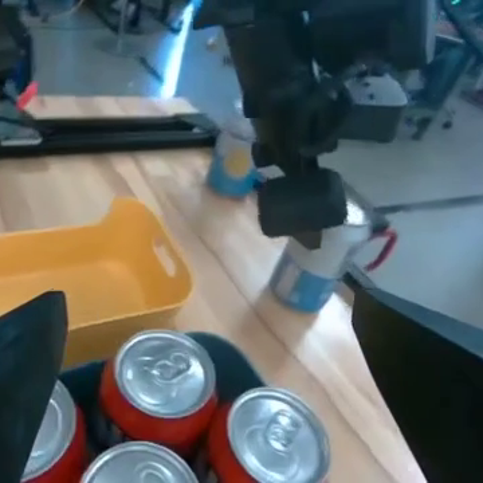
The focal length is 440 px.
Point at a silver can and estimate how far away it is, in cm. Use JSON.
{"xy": [138, 462], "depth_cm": 19.3}
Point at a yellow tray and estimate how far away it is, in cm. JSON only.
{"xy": [112, 262], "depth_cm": 44.4}
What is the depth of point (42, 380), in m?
0.091
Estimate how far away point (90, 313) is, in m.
0.401
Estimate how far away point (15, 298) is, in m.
0.394
